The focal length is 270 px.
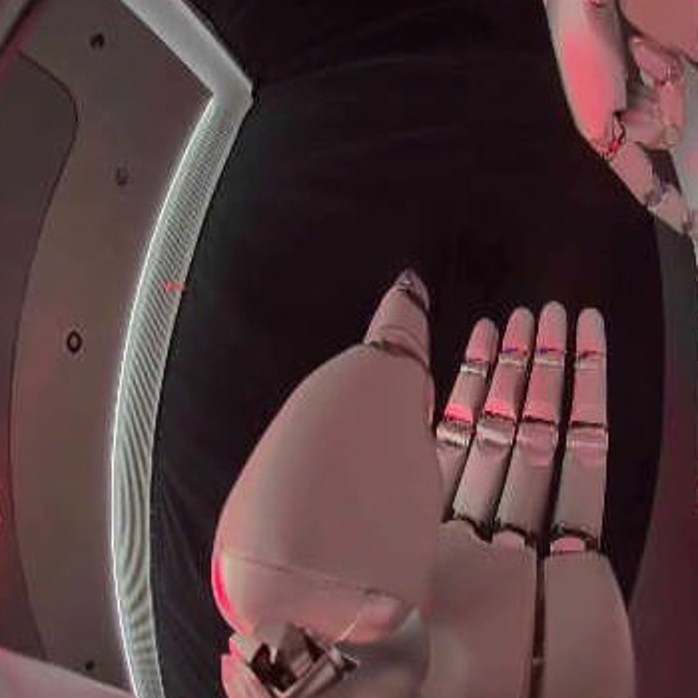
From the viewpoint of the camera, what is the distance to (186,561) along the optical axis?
30.43 inches

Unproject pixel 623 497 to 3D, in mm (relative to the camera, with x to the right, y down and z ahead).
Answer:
(527, 234, 320)

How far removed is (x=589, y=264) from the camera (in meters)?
0.462

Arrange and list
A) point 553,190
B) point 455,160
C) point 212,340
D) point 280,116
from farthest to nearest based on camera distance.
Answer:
point 280,116 > point 212,340 > point 455,160 > point 553,190

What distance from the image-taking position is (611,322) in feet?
1.337

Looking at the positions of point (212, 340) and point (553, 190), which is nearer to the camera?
point (553, 190)

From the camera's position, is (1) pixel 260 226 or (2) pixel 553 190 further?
(1) pixel 260 226

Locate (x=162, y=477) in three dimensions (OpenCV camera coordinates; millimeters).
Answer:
(-747, 388, 903)

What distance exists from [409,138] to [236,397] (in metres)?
0.853

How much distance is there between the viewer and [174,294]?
1058mm

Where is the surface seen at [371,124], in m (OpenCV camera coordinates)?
(0.062, -0.650, 0.864)

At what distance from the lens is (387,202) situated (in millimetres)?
741

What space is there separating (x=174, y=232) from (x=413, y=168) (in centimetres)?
102.4

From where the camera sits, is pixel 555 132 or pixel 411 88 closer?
pixel 555 132

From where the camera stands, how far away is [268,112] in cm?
122.0

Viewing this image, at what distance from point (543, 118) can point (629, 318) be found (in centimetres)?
57.8

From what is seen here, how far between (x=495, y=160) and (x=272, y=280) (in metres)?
0.732

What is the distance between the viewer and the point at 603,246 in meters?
0.451

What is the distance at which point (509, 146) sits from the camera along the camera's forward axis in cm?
62.4

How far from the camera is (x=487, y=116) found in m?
0.679

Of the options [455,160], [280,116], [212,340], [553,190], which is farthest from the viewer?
[280,116]

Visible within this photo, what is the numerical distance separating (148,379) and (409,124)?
1272 millimetres

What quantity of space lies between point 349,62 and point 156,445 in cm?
161.8
